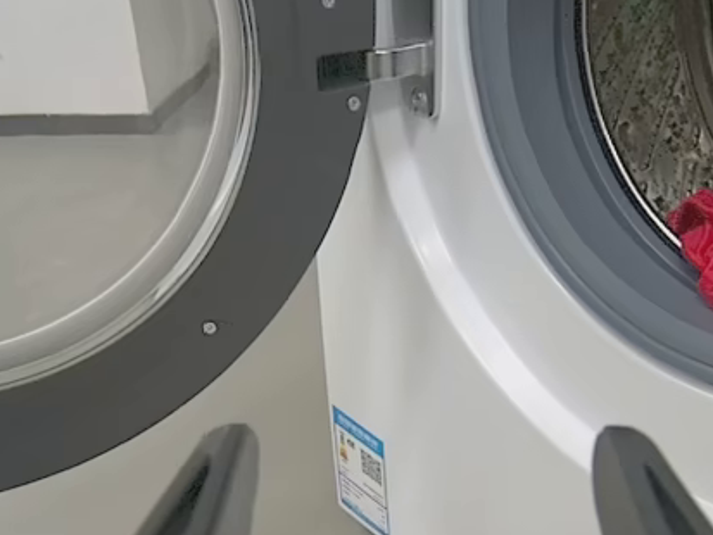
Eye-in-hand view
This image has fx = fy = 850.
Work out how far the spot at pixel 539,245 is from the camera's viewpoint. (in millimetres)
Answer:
about 478 mm
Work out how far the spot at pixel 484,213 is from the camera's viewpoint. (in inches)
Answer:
about 20.0 in
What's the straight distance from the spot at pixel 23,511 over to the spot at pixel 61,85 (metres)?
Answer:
about 0.531 m
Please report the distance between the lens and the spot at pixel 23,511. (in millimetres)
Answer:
about 798 mm
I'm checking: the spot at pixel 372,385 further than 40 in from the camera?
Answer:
nope
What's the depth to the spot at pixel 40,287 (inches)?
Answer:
about 16.9 in
